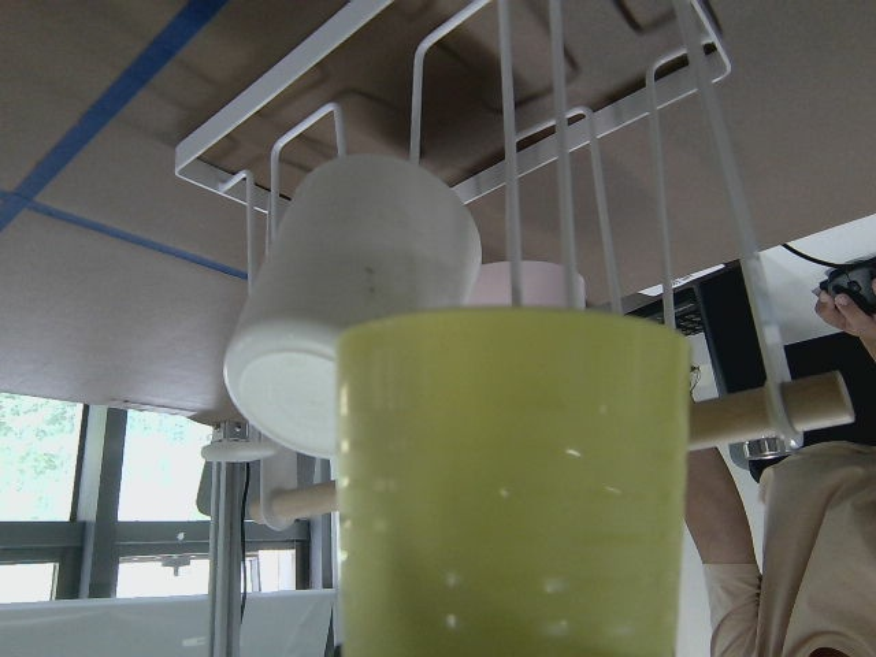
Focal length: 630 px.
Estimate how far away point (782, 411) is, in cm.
16.2
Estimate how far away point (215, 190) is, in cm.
32.5
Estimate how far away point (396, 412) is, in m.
0.115
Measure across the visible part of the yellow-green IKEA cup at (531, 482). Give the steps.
True span ≈ 6.8 cm
Edge pixels: (340, 482), (683, 482)
Apparent span = 683 - 340 = 343 px
